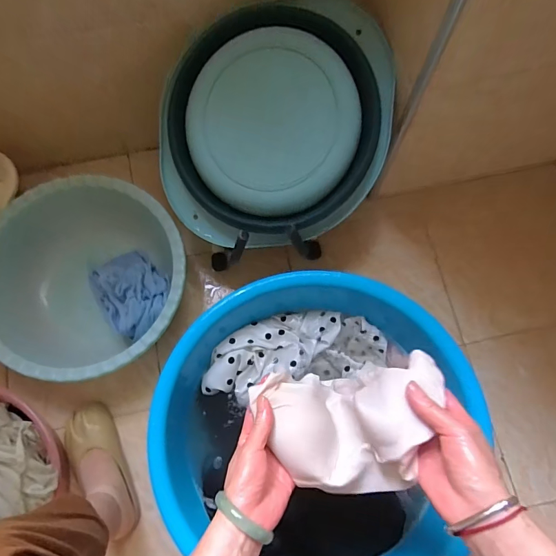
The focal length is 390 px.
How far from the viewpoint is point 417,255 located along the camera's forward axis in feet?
2.69

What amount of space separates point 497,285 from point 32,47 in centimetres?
93.4

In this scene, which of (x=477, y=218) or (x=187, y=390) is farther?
(x=477, y=218)

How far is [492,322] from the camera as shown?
2.559 feet

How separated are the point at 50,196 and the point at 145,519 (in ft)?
2.04

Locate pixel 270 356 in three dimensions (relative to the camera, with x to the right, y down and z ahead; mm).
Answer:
(-14, 140, 681)

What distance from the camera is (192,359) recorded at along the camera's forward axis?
0.63m

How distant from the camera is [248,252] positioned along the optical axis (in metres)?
0.83

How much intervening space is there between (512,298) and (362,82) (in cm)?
48.7

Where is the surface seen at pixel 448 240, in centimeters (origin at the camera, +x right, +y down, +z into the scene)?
(33.9, -7.0, 81.4)

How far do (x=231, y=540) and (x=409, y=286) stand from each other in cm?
60.2

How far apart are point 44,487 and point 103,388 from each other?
22.9 centimetres

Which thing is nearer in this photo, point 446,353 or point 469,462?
point 469,462

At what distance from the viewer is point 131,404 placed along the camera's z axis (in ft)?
2.39

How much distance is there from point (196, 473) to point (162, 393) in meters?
0.16

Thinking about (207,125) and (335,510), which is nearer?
(335,510)

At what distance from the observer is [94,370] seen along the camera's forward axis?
2.050 feet

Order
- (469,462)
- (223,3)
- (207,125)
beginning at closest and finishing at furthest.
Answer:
(469,462) → (207,125) → (223,3)

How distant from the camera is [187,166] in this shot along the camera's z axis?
67.2cm

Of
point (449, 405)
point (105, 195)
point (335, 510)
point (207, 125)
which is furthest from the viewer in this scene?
point (105, 195)

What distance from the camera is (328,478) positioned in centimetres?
40.6

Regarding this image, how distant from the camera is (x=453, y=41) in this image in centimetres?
53.9

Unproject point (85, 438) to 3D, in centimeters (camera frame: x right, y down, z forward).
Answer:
(-34.2, 28.5, 65.8)
